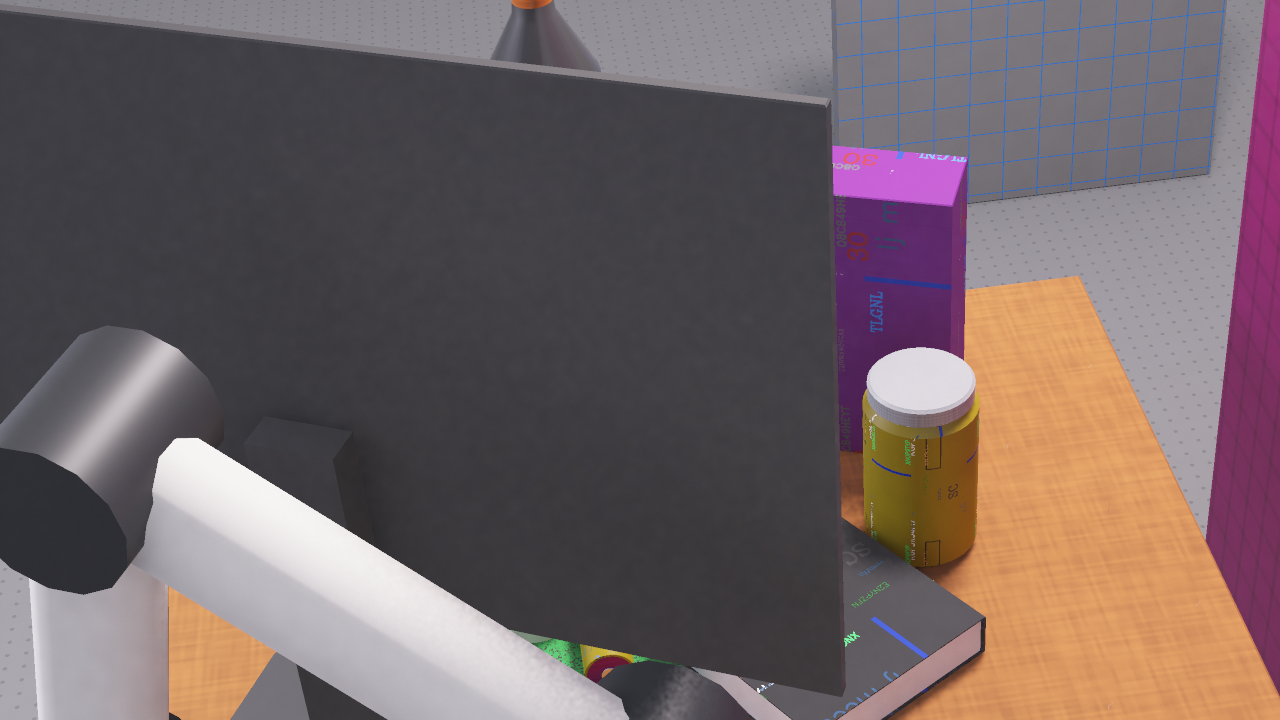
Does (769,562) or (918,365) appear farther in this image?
(918,365)

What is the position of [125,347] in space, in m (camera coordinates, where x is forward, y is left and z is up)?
(0.986, 0.234, 0.006)

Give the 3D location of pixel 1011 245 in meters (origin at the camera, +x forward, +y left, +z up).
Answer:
(2.903, -0.498, 0.153)

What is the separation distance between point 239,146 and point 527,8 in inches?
18.90

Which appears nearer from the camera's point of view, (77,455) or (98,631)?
(77,455)

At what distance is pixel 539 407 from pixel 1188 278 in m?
1.849

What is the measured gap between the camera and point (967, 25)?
2818mm

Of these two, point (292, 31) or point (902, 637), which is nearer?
point (902, 637)

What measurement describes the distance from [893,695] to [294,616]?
517 mm

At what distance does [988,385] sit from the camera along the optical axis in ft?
5.363

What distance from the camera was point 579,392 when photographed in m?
1.118

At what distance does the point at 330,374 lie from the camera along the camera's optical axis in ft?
3.850

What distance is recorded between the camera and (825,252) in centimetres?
101.1

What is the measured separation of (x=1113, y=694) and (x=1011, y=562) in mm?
136

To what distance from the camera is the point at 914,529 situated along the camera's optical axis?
1.454 metres

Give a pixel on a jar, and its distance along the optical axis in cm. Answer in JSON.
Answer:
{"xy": [921, 455], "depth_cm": 141.4}

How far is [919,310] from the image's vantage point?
148.7 centimetres

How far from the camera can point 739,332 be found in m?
1.057
